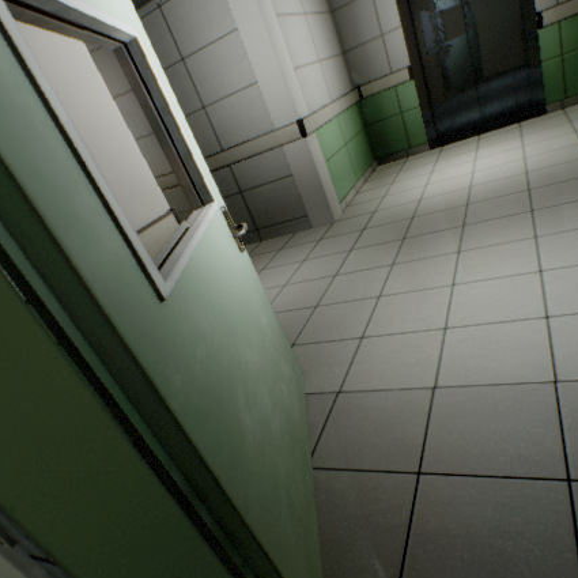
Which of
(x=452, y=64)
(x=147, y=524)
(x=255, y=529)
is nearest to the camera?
(x=147, y=524)

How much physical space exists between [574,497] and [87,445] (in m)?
1.45

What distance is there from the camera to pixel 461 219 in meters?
3.72

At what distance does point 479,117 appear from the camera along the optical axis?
6191 millimetres

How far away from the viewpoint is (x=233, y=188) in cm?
541

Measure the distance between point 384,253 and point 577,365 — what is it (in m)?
2.06

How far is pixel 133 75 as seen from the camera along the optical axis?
1688mm

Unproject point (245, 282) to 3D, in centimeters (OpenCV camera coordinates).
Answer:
(-19, -2, 191)

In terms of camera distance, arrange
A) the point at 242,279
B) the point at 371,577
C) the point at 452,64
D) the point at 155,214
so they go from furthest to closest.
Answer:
the point at 452,64 > the point at 155,214 > the point at 242,279 > the point at 371,577

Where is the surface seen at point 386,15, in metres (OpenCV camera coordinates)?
(1.29, -3.53, 5.97)

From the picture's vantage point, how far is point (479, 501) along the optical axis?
1.42 m

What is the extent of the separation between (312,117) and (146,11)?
1.97 metres

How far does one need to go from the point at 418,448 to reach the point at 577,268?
151 cm

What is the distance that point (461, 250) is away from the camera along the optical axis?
3.19 m

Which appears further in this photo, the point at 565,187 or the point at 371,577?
the point at 565,187

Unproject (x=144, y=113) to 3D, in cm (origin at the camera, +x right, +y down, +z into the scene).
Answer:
(-54, -66, 173)

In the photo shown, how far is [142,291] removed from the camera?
36.1 inches

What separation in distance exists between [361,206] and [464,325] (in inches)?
125

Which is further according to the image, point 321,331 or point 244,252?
point 321,331

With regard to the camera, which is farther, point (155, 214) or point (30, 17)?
point (155, 214)

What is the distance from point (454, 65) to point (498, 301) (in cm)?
480

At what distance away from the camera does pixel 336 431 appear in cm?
200

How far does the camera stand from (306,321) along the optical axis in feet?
10.3
